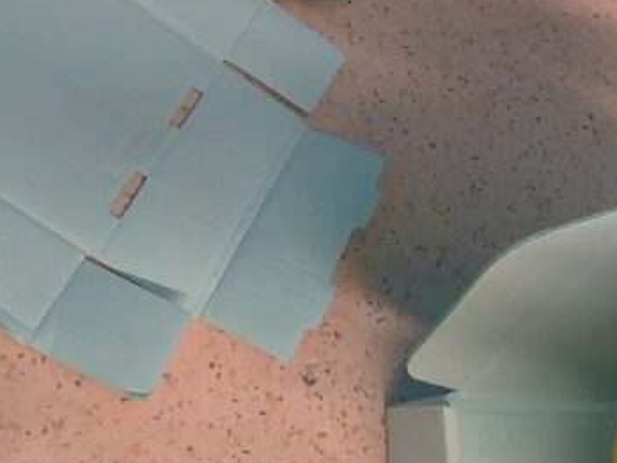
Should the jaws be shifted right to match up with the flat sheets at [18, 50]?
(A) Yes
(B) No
(B)
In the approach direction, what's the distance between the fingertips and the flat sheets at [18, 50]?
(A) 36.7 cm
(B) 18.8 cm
(B)
